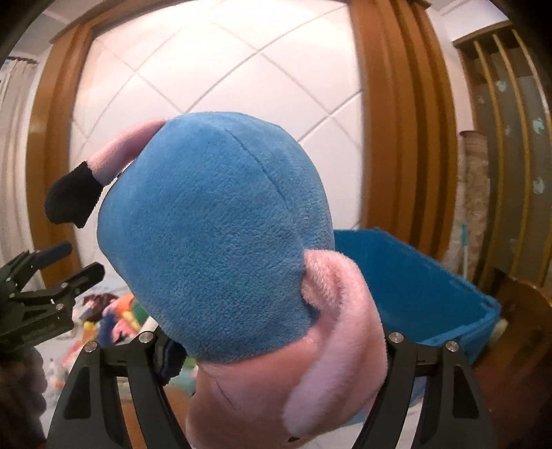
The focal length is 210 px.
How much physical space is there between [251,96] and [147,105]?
0.472 meters

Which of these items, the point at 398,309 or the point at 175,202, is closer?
the point at 175,202

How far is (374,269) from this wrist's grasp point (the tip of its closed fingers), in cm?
67.1

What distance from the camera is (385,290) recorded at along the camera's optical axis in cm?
60.4

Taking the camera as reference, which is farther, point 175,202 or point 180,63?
point 180,63

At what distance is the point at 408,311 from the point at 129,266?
62.0cm

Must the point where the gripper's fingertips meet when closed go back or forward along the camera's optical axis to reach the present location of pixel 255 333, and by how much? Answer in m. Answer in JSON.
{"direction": "back", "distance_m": 0.063}

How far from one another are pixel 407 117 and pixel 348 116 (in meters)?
0.252

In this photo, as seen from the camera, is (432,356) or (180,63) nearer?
(432,356)

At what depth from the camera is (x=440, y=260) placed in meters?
0.783

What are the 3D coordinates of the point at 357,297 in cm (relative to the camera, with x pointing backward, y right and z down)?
(-6.3, 2.8, 2.0)

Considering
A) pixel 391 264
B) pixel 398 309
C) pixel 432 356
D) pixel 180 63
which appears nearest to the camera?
pixel 432 356

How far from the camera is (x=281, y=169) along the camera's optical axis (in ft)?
0.241

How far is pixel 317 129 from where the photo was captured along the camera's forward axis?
30.22 inches

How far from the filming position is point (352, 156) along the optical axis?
801 mm

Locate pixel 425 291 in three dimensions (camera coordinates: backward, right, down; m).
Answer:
(-0.416, 0.384, 0.139)

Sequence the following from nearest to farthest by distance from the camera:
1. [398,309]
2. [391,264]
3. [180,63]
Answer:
[398,309]
[391,264]
[180,63]

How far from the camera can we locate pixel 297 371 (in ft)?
0.211

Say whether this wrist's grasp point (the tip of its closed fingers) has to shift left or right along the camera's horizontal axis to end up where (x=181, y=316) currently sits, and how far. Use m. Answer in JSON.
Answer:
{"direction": "left", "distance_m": 0.032}

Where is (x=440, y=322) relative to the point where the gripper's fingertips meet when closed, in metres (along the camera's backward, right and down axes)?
(-0.210, 0.383, 0.161)

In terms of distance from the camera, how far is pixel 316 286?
0.221 feet

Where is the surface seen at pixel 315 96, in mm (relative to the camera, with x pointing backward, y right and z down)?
(-727, 182, -568)

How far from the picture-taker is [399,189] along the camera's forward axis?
69.7 cm

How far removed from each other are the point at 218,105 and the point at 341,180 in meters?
0.592

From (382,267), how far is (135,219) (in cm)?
72.0

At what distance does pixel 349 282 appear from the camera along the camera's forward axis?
6.5 centimetres

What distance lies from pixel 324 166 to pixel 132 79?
1.013 meters
